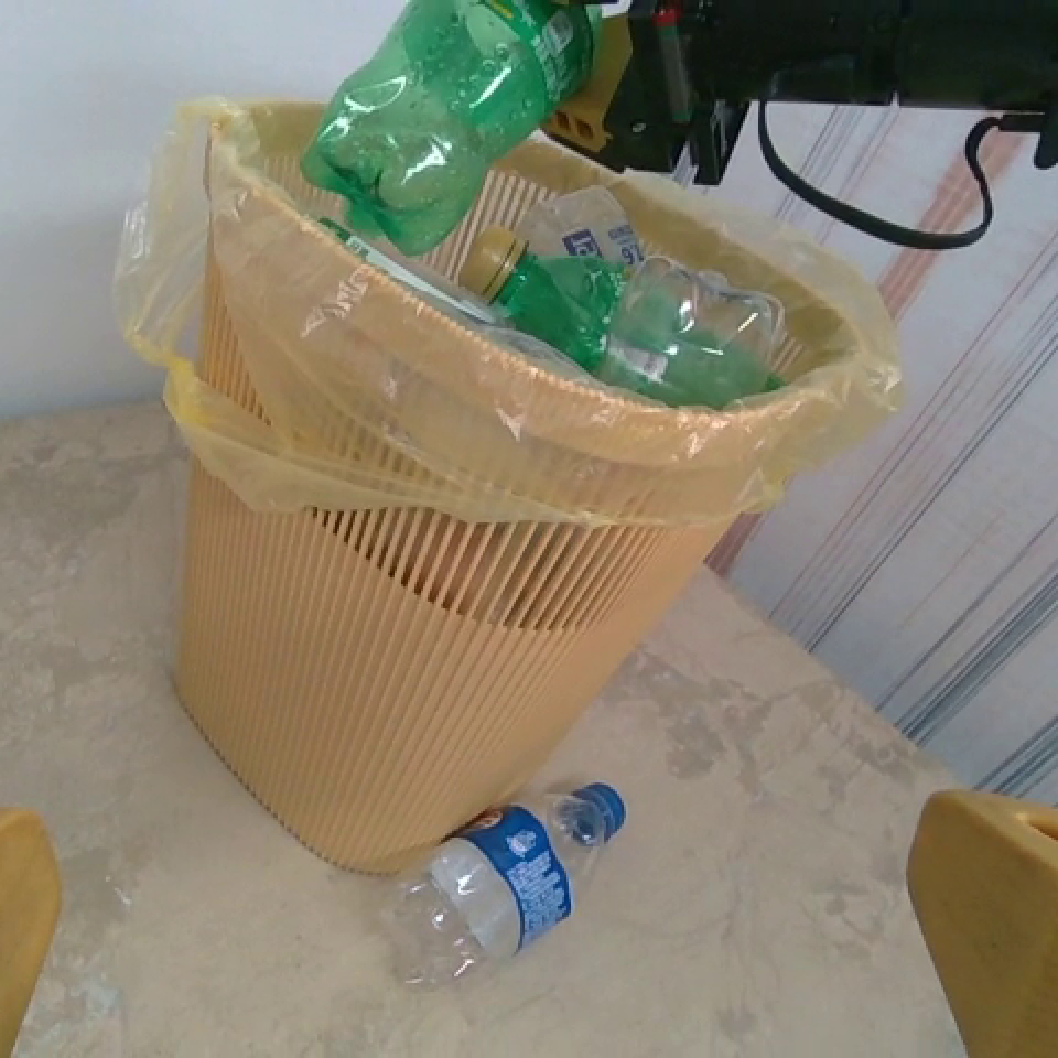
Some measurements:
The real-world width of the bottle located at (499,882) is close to 6.1 centimeters.
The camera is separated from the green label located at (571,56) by 29.9 centimeters.
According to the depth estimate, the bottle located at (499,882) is 40.3 centimeters from the camera.
